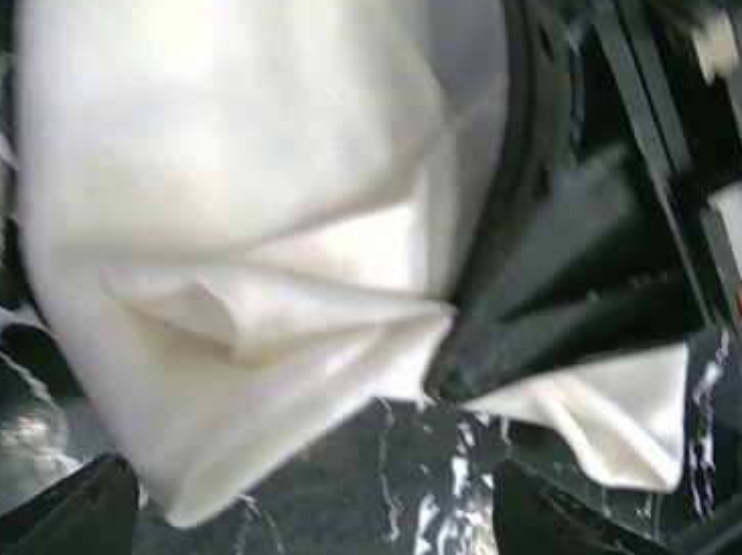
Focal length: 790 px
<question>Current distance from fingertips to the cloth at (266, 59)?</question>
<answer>103 millimeters</answer>
